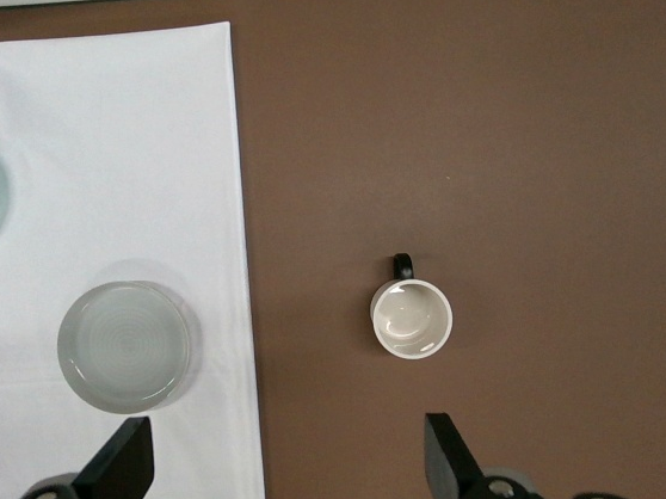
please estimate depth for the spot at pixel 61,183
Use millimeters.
I'd estimate 641 mm.
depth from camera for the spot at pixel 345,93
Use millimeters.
The spot at pixel 345,93 sits about 639 mm away.
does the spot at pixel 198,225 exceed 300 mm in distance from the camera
Yes
